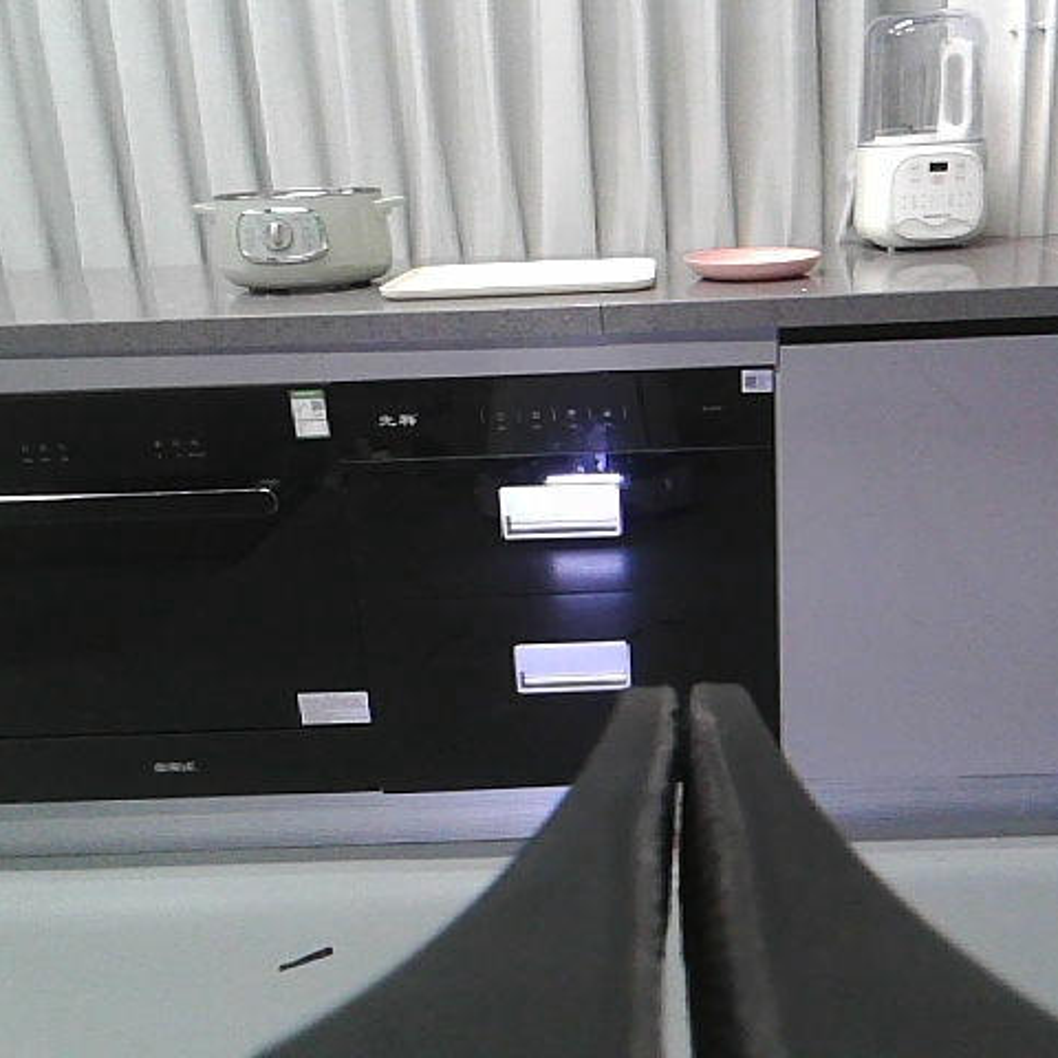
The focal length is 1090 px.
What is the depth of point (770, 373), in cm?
141.1
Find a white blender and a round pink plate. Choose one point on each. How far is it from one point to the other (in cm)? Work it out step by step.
White blender: pixel (918, 197), depth ≈ 173.1 cm
Round pink plate: pixel (732, 263), depth ≈ 148.5 cm
Offset in the image plane ≈ 34.1 cm
Depth offset = 173.1 - 148.5 = 24.6 cm
Total distance = sqrt(offset in the image plane^2 + depth offset^2) = sqrt(34.1^2 + 24.6^2) = 42.0 cm
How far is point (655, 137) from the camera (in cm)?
189.6
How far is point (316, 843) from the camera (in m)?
1.666
